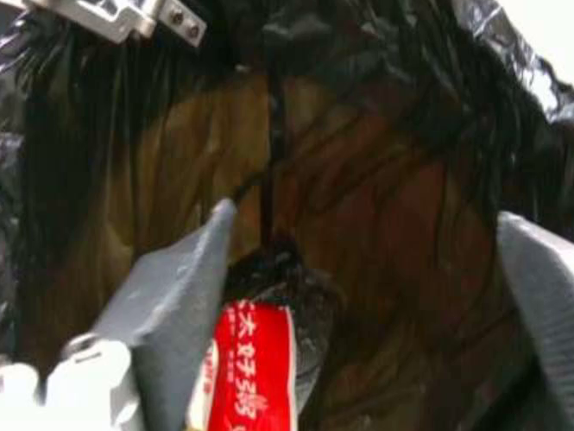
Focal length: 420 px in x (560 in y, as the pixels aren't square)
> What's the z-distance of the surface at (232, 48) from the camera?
9.3 inches
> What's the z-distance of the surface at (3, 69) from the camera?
8.1 inches
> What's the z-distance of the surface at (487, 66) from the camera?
7.5 inches
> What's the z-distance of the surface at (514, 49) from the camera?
7.2 inches
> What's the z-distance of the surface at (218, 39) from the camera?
9.1 inches
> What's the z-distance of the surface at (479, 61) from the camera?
7.6 inches
